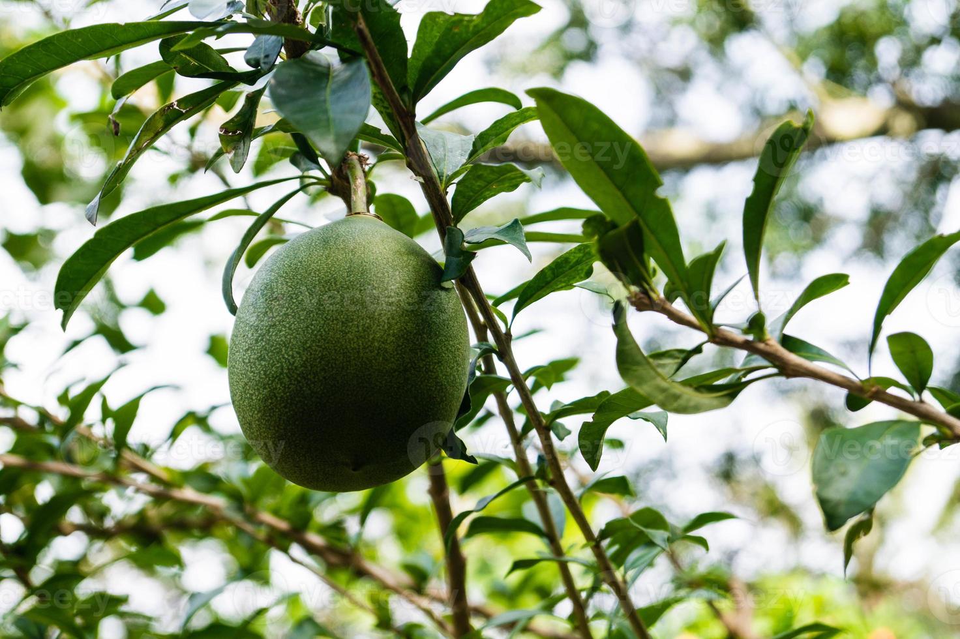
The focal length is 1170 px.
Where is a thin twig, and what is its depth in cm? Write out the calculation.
Position in the image: (487, 315)
Edges: (352, 14), (640, 637)
Size in the image = sqrt((640 - 352)**2 + (637 - 14)**2) = 686 px
True size ~ 30.9 cm
Depth = focal length * true size / size in the image = 1170 * 30.9 / 686 = 52.7 cm
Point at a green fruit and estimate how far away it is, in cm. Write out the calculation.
Position in the image: (347, 357)
Edges: (329, 490), (368, 217)
Size in the image = sqrt((368 - 329)**2 + (490 - 217)**2) = 276 px
True size ~ 11.8 cm
Depth = focal length * true size / size in the image = 1170 * 11.8 / 276 = 50.0 cm
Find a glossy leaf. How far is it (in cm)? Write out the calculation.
Position in the image: (124, 239)
Edges: (55, 287), (287, 177)
Size in the image = sqrt((287 - 55)**2 + (287 - 177)**2) = 257 px
True size ~ 12.2 cm
Depth = focal length * true size / size in the image = 1170 * 12.2 / 257 = 55.5 cm
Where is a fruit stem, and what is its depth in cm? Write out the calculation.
Position in the image: (356, 182)
Edges: (351, 152), (360, 212)
Size in the image = sqrt((360 - 351)**2 + (212 - 152)**2) = 61 px
True size ~ 3.0 cm
Depth = focal length * true size / size in the image = 1170 * 3.0 / 61 = 57.5 cm
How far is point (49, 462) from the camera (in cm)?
84.7
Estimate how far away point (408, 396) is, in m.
0.492
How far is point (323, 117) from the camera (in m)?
0.435
